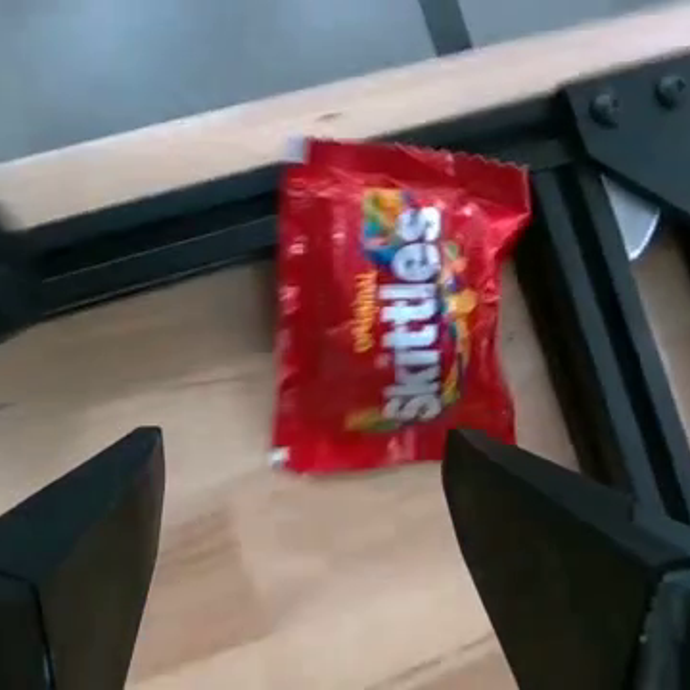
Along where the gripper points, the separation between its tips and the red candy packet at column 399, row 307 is 48 millimeters.
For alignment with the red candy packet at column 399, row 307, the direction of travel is right.
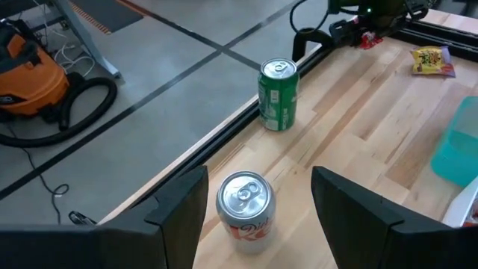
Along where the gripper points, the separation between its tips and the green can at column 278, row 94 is 274 millimeters.
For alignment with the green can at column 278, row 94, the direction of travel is right.
